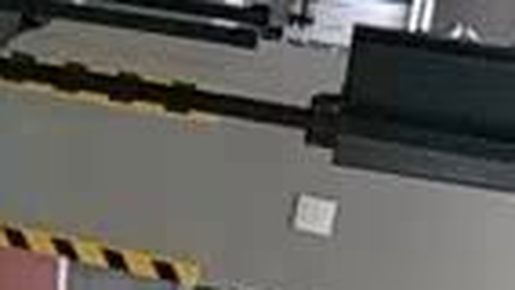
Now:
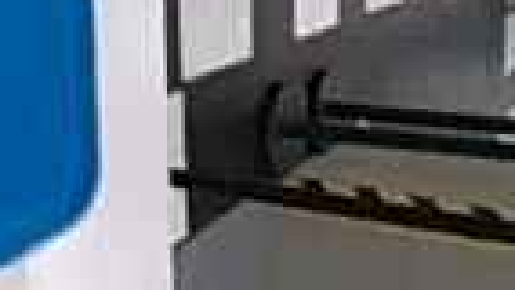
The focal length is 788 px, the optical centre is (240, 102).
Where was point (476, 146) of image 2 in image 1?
[186, 28]
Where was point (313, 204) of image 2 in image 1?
[22, 74]
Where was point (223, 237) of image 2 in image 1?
out of view
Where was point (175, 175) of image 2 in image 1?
out of view
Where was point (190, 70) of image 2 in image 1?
out of view
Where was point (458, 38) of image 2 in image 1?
out of view
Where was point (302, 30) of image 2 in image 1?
out of view
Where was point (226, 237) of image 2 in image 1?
out of view
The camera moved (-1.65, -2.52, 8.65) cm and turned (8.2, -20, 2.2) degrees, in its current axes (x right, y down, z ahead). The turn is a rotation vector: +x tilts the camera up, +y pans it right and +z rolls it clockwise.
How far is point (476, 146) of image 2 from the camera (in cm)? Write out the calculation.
In image 1: (186, 28)
Lens distortion: small
Corrected for the turn = (186, 28) rotated by (-8.2, 20, -2.2) degrees = (467, 138)
Shift in x = 467 - 476 = -9 px, too small to triangulate
Depth ≈ 236.5 cm
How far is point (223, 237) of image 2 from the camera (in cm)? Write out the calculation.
In image 1: out of view, so can't triangulate
Depth ≈ 233.8 cm
